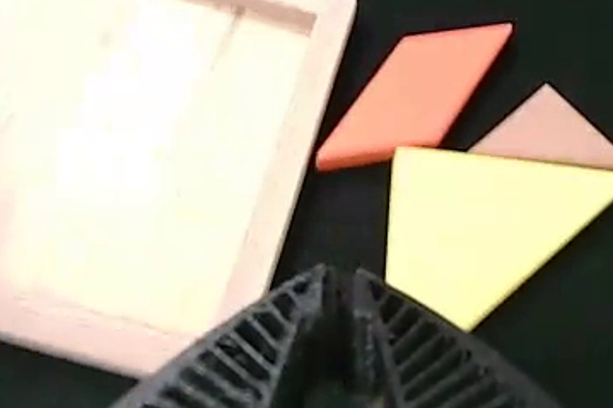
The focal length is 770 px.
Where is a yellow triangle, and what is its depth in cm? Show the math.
Pixel: (475, 222)
Edges: (497, 305), (514, 159)
Span in the image = √((514 − 497)² + (305 − 159)²) = 147 px
Physical span ≈ 4.1 cm
Depth = focal length × physical span / span in the image = 770 × 4.1 / 147 = 21.5 cm
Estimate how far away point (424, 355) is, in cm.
10.5
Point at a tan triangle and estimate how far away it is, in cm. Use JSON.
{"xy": [543, 128], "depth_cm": 22.3}
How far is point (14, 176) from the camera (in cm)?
20.2
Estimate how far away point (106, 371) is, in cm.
18.7
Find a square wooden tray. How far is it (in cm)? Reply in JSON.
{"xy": [89, 98], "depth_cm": 21.3}
